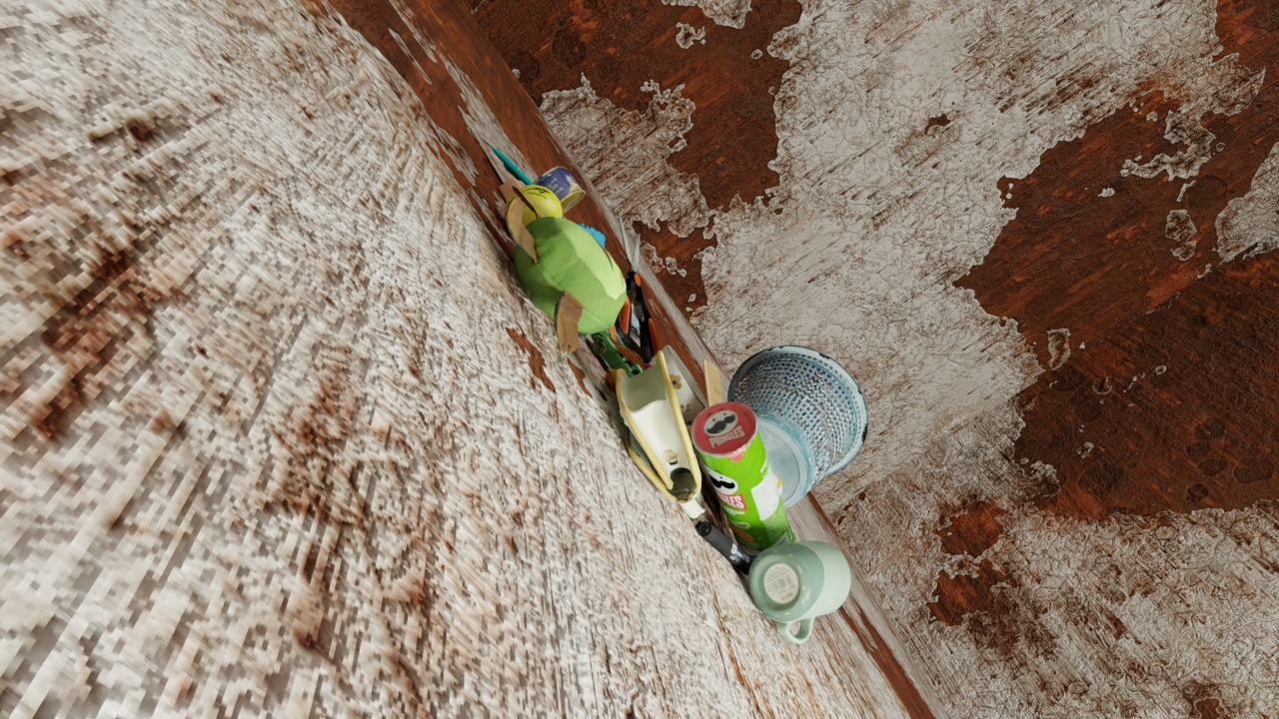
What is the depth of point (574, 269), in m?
0.883
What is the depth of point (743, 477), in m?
0.994
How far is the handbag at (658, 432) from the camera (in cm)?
94.4
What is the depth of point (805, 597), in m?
0.973
